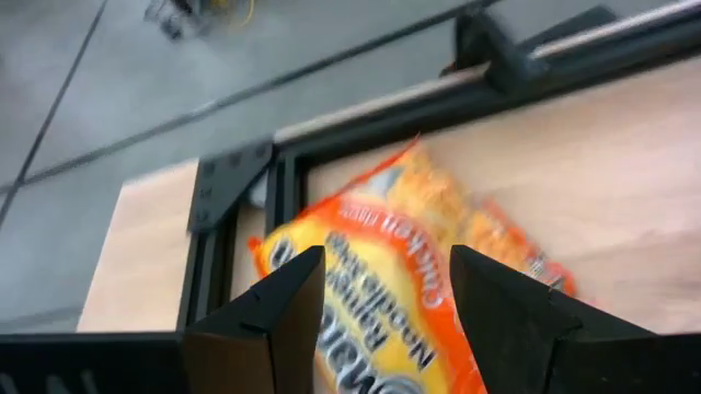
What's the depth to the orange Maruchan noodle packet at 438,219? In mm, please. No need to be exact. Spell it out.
One hundred seventy millimetres.
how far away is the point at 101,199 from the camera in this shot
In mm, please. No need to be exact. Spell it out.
One thousand six hundred sixty millimetres.
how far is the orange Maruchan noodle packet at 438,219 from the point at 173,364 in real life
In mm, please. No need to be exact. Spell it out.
One hundred forty-seven millimetres.
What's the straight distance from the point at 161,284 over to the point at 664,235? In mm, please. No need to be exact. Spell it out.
Two hundred eighty millimetres.
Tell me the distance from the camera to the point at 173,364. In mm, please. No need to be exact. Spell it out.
Thirty-five millimetres.
